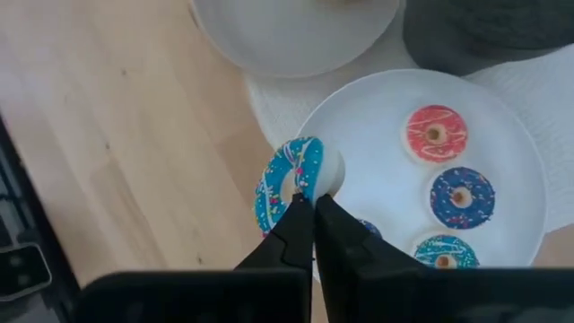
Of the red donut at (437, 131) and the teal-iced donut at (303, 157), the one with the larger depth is the red donut.
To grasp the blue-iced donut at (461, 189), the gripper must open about 0.047 meters.
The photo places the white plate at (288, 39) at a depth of 0.266 meters.
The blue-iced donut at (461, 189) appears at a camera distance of 0.222 meters.
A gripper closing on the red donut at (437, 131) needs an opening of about 0.045 meters.
